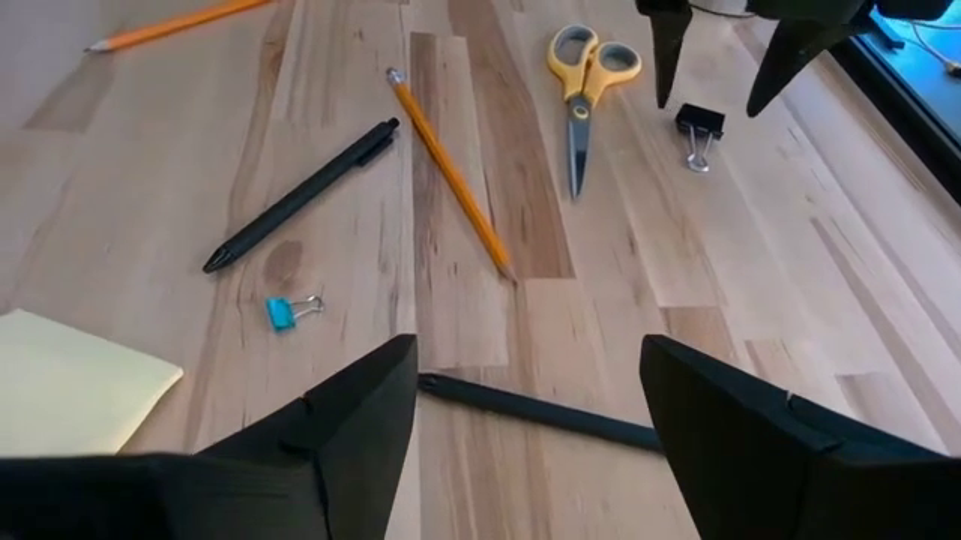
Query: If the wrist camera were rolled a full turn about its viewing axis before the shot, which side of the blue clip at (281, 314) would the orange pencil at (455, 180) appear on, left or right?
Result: right
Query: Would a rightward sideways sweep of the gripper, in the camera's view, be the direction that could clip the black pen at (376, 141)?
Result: no
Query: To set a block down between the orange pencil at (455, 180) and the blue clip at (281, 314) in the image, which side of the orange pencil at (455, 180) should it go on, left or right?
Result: left
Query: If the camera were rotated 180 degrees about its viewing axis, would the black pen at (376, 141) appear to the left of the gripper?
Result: no
